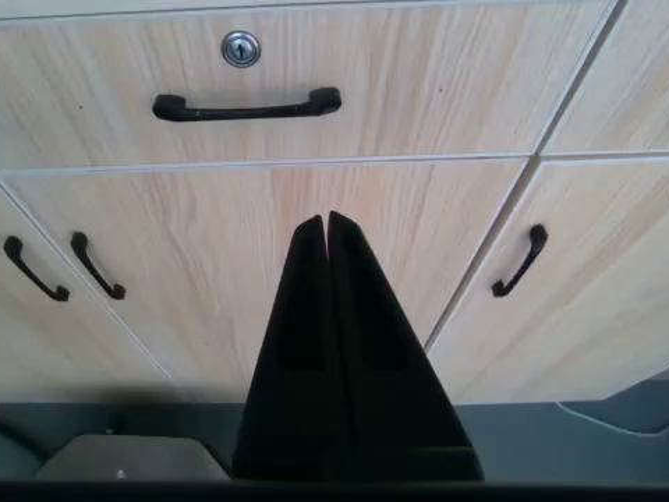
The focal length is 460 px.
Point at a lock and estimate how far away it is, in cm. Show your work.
Pixel: (243, 48)
Edge pixels: (220, 49), (259, 49)
Size in pixels = 259 - 220 = 39 px
Actual size ~ 2.5 cm
Depth = focal length * actual size / size in pixels = 460 * 2.5 / 39 = 29.5 cm
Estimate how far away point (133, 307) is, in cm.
63.8
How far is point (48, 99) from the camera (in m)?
0.319
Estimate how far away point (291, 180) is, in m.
0.413
